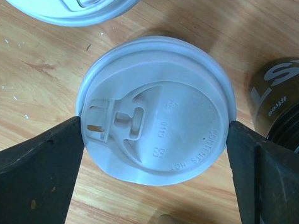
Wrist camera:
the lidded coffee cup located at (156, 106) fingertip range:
0.017 m
